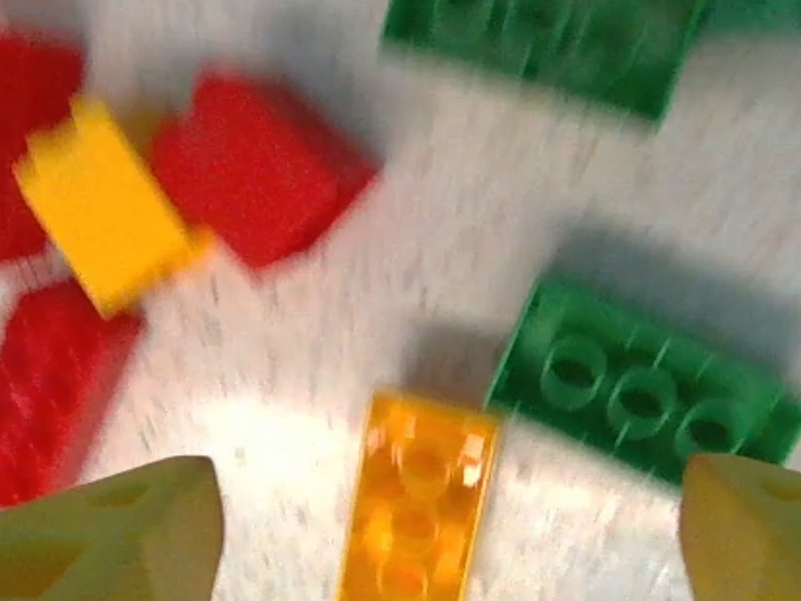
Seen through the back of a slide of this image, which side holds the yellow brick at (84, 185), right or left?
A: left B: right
B
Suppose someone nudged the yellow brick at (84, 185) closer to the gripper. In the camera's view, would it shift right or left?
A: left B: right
B
